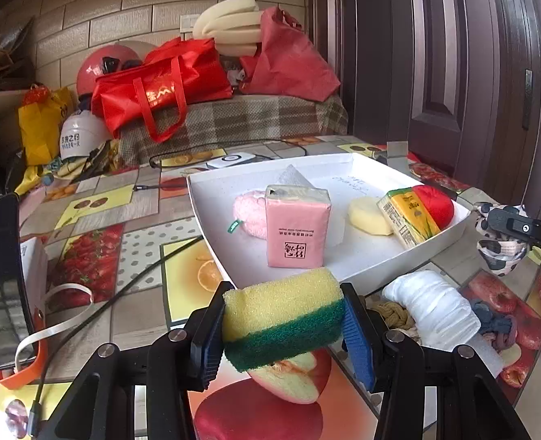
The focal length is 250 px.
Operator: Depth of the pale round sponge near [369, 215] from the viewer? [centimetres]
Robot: Somewhere near 26 cm.
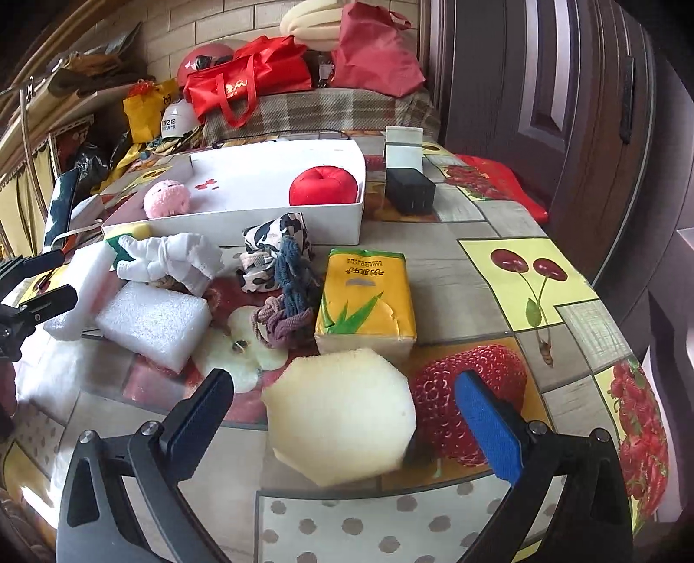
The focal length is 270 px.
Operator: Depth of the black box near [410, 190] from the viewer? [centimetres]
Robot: Somewhere near 26 cm.
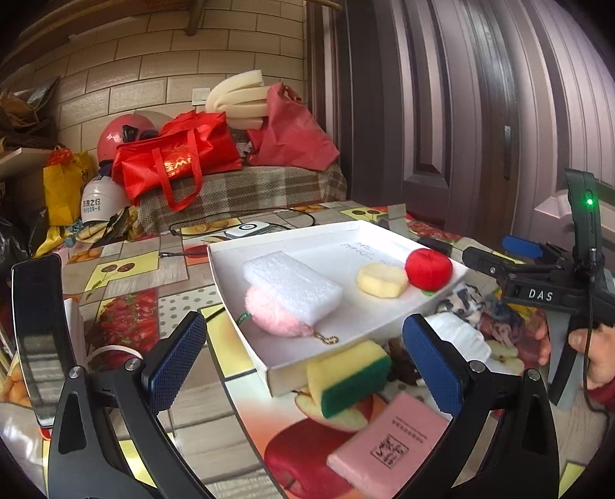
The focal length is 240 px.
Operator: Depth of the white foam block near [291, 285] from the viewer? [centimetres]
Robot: Somewhere near 20 cm.
